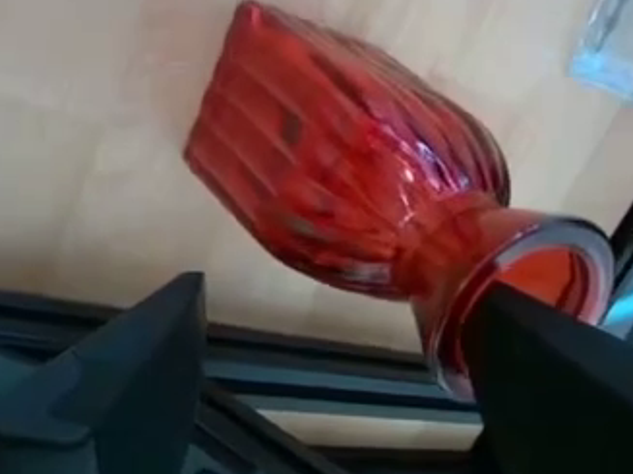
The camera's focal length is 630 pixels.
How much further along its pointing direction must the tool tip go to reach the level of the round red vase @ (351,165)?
0.016 m

